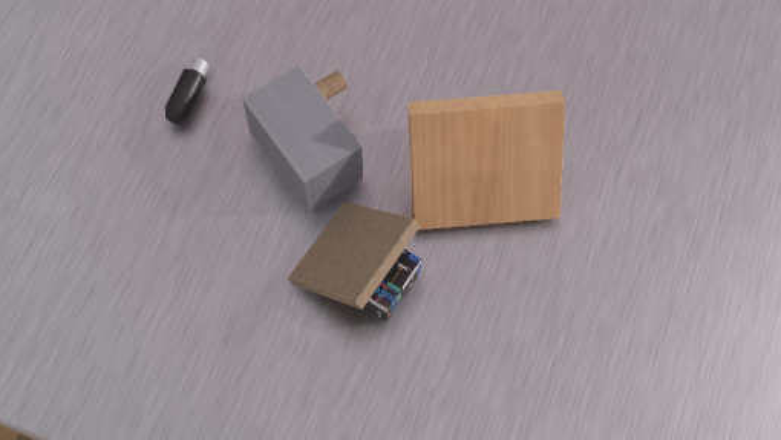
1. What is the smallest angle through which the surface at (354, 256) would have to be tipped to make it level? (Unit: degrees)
38
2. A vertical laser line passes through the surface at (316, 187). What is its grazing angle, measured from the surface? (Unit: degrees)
0
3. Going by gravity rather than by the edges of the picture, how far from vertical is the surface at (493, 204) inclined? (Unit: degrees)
33
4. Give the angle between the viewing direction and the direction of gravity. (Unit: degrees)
22
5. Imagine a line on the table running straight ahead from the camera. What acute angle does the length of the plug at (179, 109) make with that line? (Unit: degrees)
18
